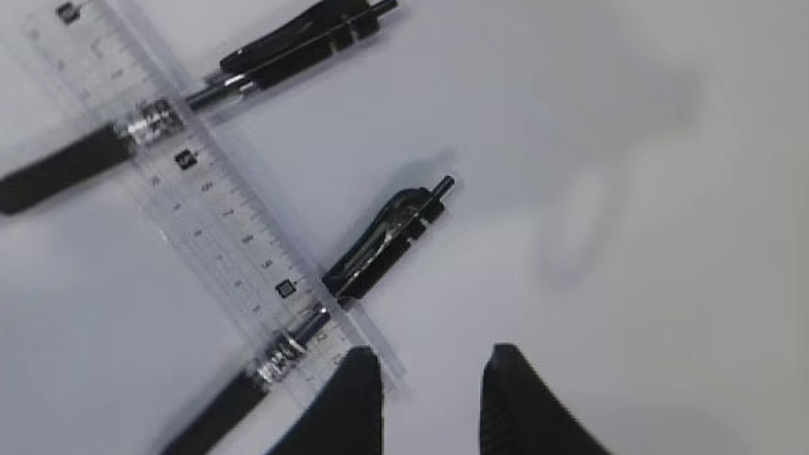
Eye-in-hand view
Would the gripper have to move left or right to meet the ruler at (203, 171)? left
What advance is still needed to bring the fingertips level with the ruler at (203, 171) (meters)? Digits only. 0.089
